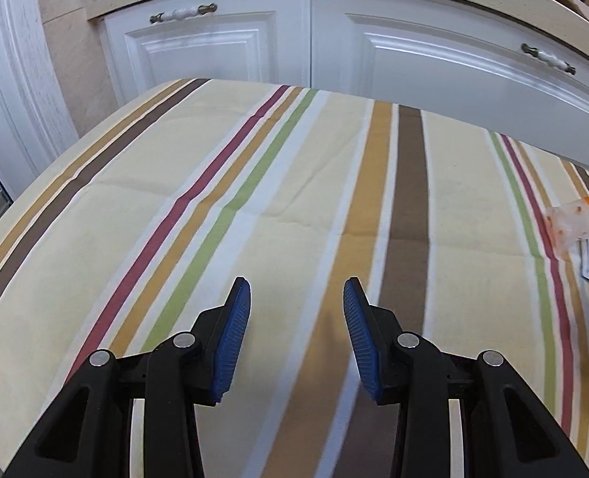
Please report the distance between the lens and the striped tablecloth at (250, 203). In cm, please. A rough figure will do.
22 cm.
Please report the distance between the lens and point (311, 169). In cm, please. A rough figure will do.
25 cm.
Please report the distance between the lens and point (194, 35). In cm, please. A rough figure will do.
37 cm.
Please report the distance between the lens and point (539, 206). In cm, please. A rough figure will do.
21 cm.
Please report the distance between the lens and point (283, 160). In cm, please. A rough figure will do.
26 cm.
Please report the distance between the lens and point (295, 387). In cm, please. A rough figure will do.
14 cm.
